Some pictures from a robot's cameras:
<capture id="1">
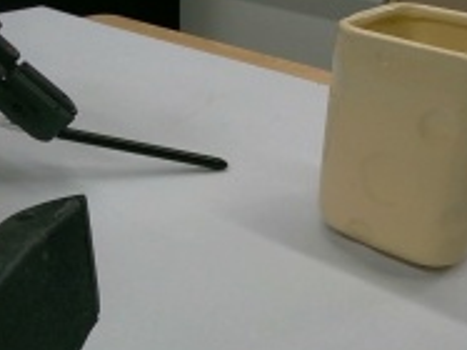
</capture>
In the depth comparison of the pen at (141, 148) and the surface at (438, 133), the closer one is the surface at (438, 133).
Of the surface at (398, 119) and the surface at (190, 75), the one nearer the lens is the surface at (398, 119).
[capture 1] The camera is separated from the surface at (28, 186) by 32.8 cm.
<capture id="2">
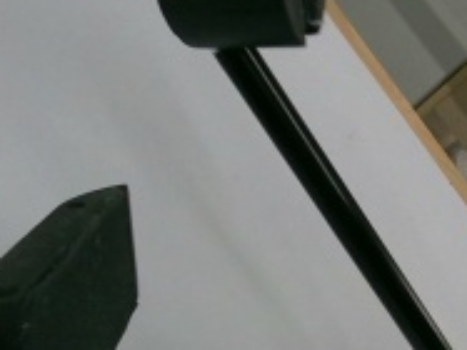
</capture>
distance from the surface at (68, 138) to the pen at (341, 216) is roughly 13.0 cm
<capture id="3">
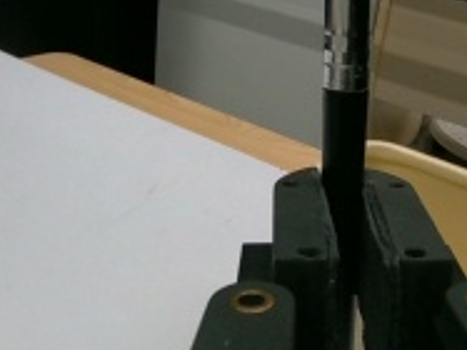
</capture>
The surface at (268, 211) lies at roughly 38.1 cm from the camera.
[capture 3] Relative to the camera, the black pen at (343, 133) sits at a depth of 7.9 cm.
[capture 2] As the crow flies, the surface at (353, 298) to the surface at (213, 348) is 8.7 cm.
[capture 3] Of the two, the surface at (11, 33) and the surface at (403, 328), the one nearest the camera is the surface at (403, 328).
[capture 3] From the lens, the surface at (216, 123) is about 56.0 cm away.
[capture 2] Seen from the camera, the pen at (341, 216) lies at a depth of 10.9 cm.
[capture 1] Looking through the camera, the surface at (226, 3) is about 181.6 cm away.
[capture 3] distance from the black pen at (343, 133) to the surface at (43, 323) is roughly 23.9 cm
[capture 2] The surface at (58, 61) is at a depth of 23.1 cm.
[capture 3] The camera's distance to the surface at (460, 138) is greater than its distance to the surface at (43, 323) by 153.8 cm.
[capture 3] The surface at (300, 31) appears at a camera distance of 155.1 cm.
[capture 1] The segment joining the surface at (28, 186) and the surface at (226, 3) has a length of 159.7 cm.
